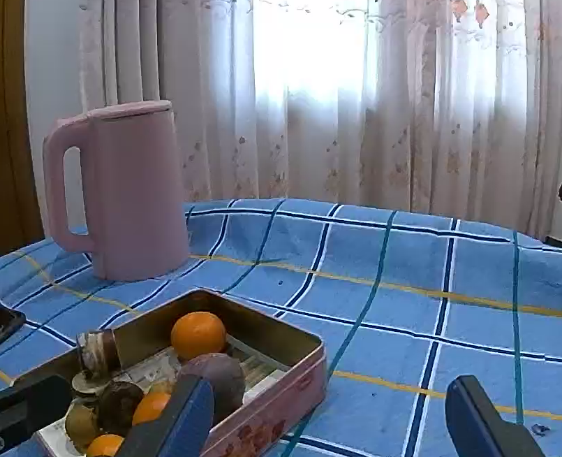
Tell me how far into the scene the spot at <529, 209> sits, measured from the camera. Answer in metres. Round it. 2.10m
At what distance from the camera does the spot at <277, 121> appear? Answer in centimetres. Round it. 129cm
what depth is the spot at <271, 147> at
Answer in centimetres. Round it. 130cm
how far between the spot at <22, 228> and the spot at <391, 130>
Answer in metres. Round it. 1.24m
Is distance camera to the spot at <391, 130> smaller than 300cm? yep
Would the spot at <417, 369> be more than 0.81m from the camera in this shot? nope
